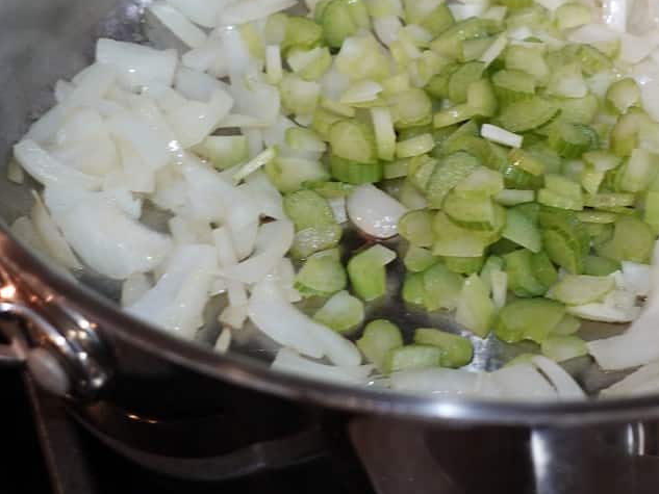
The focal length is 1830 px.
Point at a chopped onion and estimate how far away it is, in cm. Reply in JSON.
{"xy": [298, 328], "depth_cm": 47.4}
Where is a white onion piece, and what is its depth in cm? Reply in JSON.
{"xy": [104, 232], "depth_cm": 49.0}
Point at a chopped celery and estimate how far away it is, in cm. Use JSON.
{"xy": [528, 319], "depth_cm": 48.0}
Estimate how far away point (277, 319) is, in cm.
47.5
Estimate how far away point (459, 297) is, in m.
0.489
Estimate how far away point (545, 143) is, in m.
0.524
